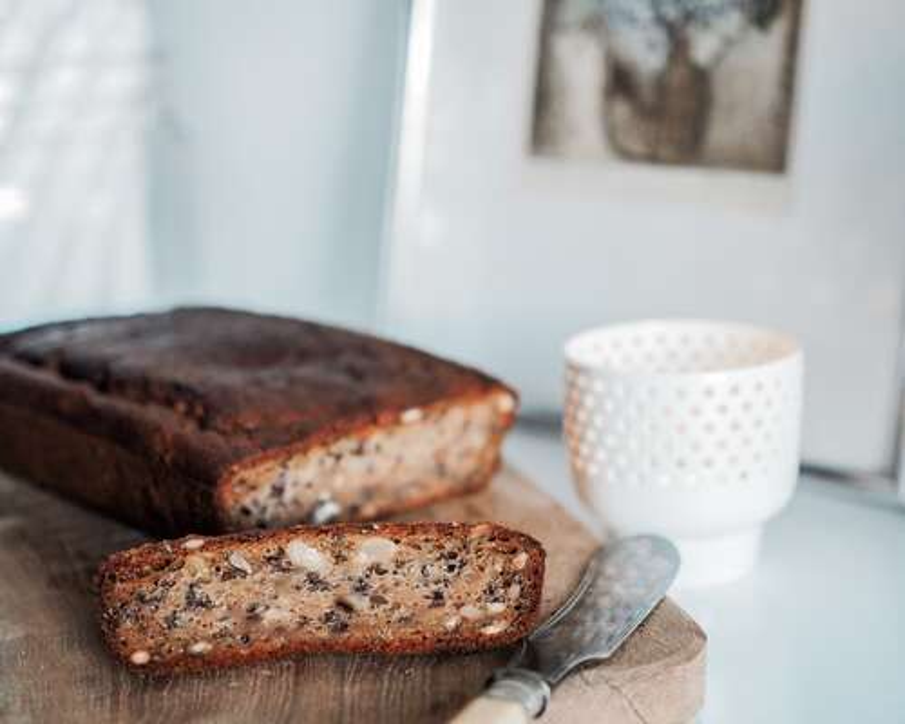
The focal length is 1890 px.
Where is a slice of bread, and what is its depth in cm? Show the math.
Location: (319, 592)
Endpoints: (102, 607), (540, 578)
Size in the image = √((540 - 102)² + (607 - 578)²) = 439 px
Real size ≈ 11.7 cm
Depth = focal length · real size / size in the image = 1890 · 11.7 / 439 = 50.4 cm
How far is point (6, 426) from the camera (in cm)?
63.9
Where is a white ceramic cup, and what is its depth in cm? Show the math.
Location: (686, 435)
Endpoints: (627, 324), (753, 563)
Size in the image = √((753 - 627)² + (563 - 324)²) = 270 px
Real size ≈ 8.2 cm
Depth = focal length · real size / size in the image = 1890 · 8.2 / 270 = 57.4 cm
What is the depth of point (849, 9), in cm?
60.9
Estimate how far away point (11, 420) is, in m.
0.635
